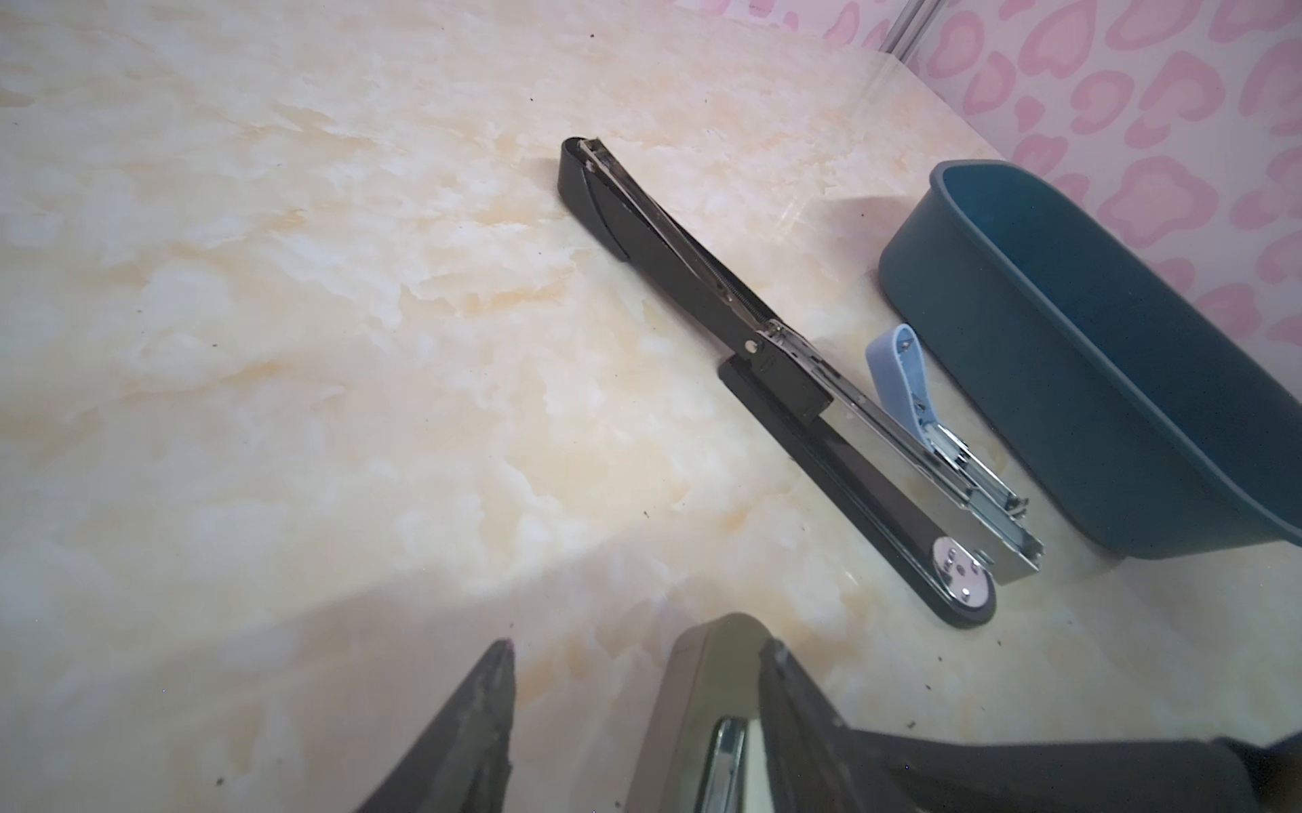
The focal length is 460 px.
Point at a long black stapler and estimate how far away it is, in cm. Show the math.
Pixel: (951, 537)
Edges: (590, 139), (1003, 581)
Size in the image = √((1003 − 590)² + (581 − 139)²) = 605 px
Real size ≈ 26.7 cm
Distance from the camera = focal length × real size / size in the image = 460 × 26.7 / 605 = 20.3 cm
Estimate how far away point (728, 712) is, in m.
0.125
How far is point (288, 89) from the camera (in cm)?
23.4
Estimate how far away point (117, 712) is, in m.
0.108
